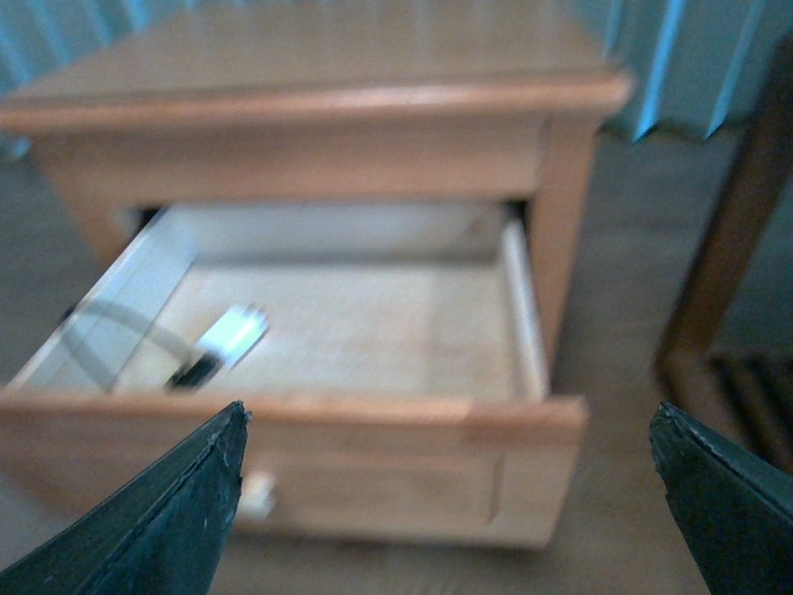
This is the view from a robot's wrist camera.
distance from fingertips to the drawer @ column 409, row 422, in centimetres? around 14.7 cm
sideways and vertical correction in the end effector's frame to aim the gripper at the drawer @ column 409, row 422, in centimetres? 0.2 cm left, 10.3 cm down
